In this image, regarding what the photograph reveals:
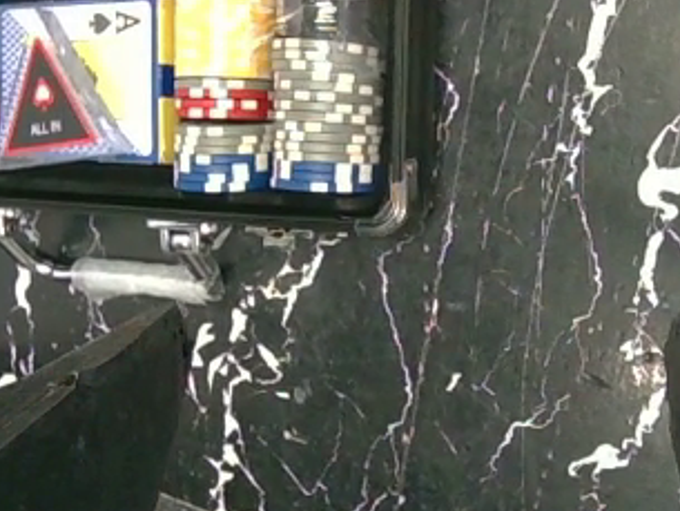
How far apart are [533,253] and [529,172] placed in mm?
29

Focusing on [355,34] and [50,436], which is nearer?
[50,436]

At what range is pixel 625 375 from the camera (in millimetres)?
304

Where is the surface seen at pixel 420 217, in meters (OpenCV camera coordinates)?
(0.031, -0.015, 0.335)

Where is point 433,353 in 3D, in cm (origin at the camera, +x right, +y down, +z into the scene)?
(3.7, 3.8, 33.9)

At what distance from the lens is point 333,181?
11.79 inches

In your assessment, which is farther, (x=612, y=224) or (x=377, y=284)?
(x=377, y=284)

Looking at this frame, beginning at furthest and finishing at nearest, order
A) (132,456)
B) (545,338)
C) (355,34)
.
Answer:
1. (545,338)
2. (355,34)
3. (132,456)

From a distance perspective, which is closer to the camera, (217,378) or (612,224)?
(612,224)

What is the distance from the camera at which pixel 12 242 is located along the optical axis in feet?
1.34

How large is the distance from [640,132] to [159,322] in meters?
0.21

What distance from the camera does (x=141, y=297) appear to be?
402 millimetres

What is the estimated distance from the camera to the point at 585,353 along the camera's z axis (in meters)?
0.31

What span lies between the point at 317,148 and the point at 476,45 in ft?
0.24

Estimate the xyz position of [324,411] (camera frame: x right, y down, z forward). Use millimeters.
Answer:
(-6, 64, 365)

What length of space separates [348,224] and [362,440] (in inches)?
3.85

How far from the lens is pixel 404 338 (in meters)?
0.34

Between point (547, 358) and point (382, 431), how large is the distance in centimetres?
7.6

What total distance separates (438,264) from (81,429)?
0.23 metres

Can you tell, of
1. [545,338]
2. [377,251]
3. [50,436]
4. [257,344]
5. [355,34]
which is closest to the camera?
[50,436]

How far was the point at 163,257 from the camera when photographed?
39.3 cm

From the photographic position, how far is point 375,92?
30.3 centimetres

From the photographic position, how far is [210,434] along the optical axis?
394 millimetres
